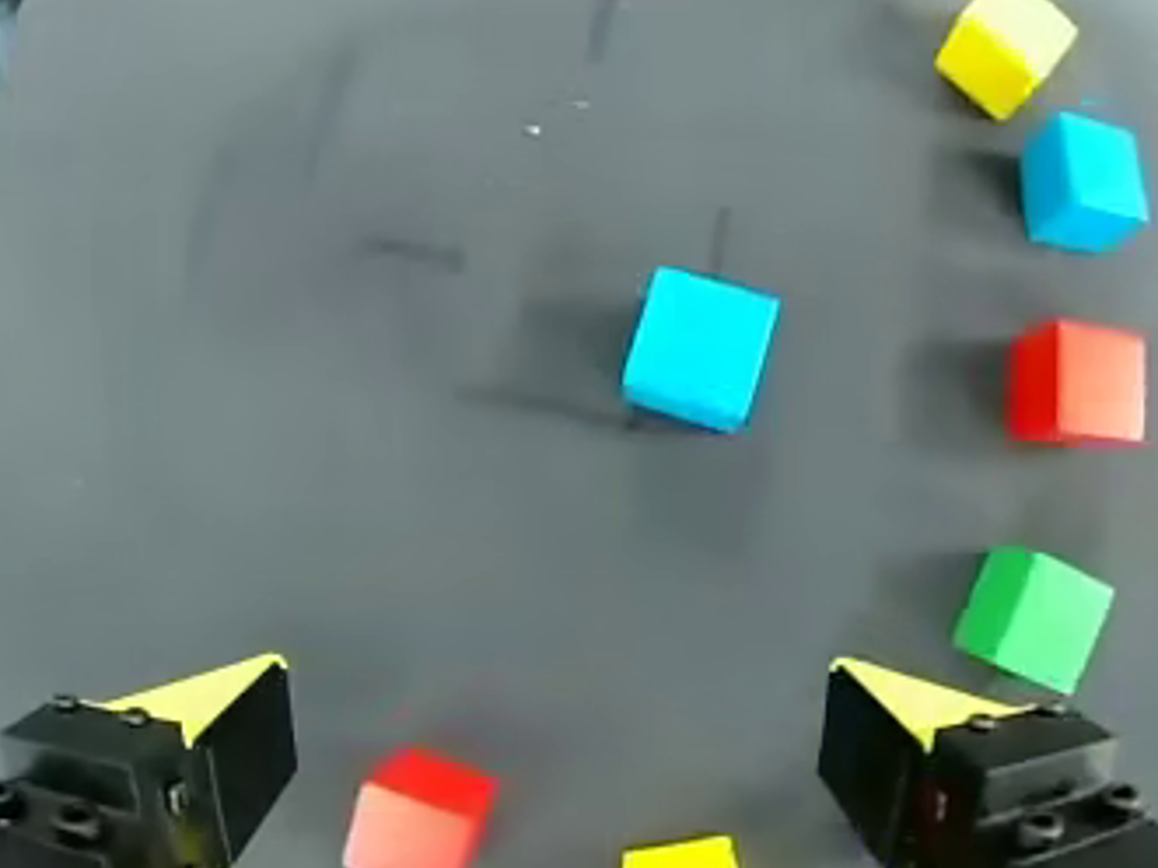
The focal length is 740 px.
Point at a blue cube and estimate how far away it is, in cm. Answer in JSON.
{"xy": [704, 330], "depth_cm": 16.9}
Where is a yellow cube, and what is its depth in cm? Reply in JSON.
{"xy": [1005, 43], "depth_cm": 16.7}
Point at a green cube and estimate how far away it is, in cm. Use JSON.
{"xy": [1037, 610], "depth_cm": 14.8}
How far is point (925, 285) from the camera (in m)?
0.192
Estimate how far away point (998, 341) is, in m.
0.187
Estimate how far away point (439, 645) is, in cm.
19.6
